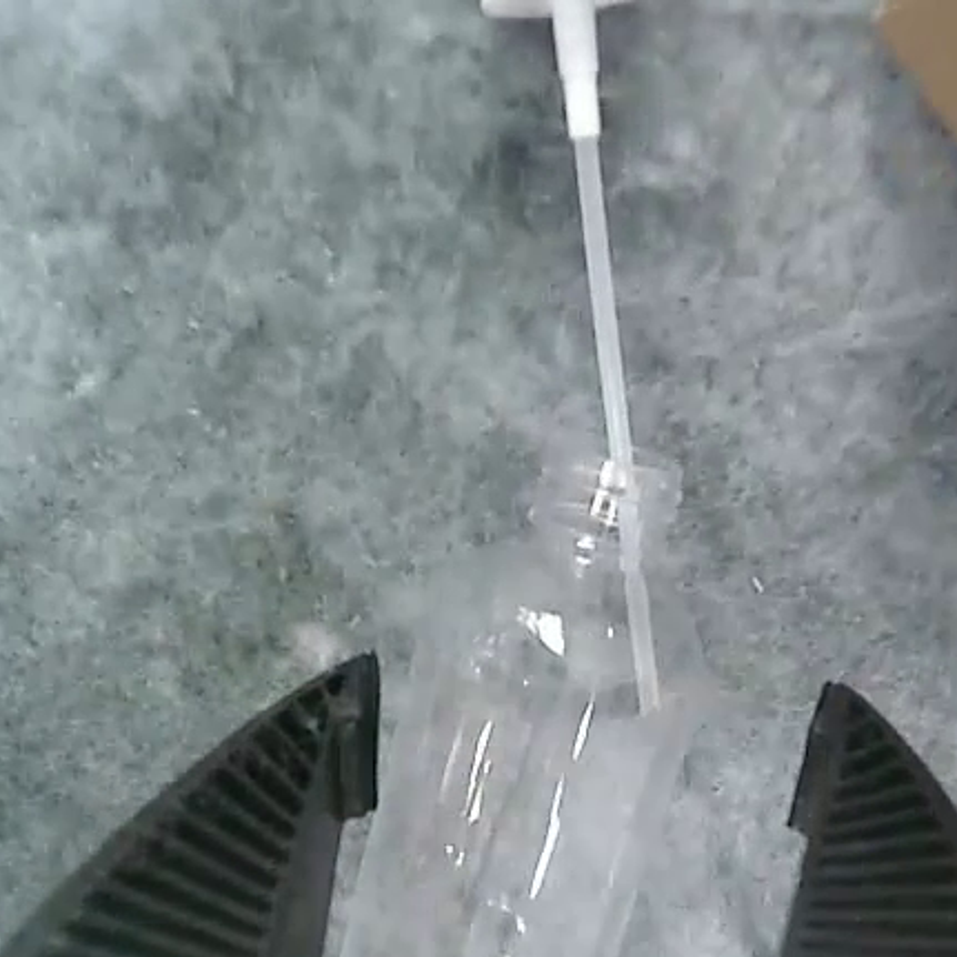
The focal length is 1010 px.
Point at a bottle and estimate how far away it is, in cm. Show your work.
Pixel: (531, 764)
Edges: (393, 737), (661, 809)
Size in pixels = √((661 − 393)² + (809 − 737)²) = 278 px
Actual size ≈ 5.0 cm
Distance from the camera = focal length × actual size ÷ size in pixels = 1010 × 5.0 ÷ 278 = 18.2 cm
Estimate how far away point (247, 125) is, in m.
0.149
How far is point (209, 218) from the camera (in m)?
0.153
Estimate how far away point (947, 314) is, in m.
0.157
